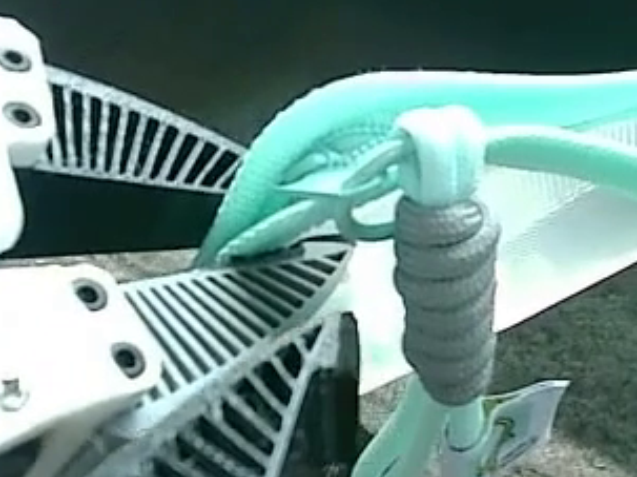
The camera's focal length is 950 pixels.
Tell me how far into the scene the spot at pixel (240, 38) sits, measured from the camera.
About 0.500 metres

Give me the depth of the spot at pixel (600, 314).
About 0.373 metres

Is the spot at pixel (196, 51) at less than 0.4 metres from the camera? (yes/no)
No

Say the depth of the spot at pixel (570, 55).
About 0.468 metres

What depth would a depth sensor at the camera report for the spot at pixel (1, 5)?
About 0.542 metres

How far apart are the spot at pixel (240, 38) and the spot at pixel (627, 339) in real space, point to point?
About 0.254 metres

How far away from the viewer does the spot at pixel (627, 339) sit?
About 0.364 metres

How far is the spot at pixel (89, 9) from me, looking through this camera?
About 0.529 metres

